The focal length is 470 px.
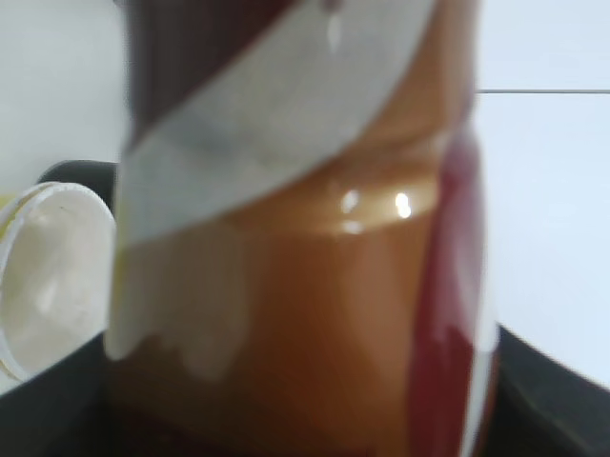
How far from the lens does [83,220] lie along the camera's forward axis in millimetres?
166

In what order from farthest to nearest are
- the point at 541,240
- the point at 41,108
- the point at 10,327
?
1. the point at 541,240
2. the point at 41,108
3. the point at 10,327

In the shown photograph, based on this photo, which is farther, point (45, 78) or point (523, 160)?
point (523, 160)

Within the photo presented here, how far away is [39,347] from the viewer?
16.2 centimetres

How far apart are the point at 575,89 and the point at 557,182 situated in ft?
0.314

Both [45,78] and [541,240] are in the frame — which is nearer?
[45,78]

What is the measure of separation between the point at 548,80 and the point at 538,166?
0.087 m

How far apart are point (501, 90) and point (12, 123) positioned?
1.361 ft

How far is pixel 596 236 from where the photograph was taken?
0.439m

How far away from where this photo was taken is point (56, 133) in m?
0.258

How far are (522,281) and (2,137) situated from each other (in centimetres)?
41.8

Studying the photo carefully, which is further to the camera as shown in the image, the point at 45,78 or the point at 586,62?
the point at 586,62

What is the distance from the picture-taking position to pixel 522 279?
0.438 meters

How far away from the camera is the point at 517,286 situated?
436 mm

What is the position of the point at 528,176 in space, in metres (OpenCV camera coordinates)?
(0.214, -0.034, 0.455)

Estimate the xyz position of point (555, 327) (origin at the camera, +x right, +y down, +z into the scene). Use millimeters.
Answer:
(224, 105, 425)

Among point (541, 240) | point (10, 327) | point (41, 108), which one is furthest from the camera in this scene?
point (541, 240)

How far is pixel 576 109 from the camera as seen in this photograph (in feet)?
1.513

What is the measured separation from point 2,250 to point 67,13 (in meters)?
0.206

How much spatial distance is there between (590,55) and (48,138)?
0.486m

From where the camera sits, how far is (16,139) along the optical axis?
23.0 centimetres

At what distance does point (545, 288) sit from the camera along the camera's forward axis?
0.435 metres

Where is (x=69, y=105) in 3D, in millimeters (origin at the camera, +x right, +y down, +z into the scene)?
(-136, -61, 270)
